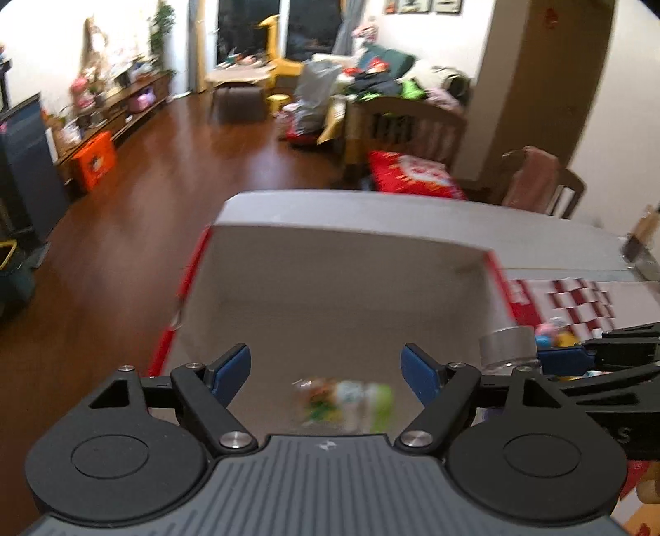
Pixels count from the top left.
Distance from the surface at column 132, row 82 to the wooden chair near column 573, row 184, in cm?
approx. 386.8 centimetres
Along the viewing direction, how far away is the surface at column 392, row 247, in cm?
approx. 28.5 centimetres
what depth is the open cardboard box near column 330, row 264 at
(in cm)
approx. 30.0 centimetres
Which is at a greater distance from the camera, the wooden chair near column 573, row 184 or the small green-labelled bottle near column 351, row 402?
the wooden chair
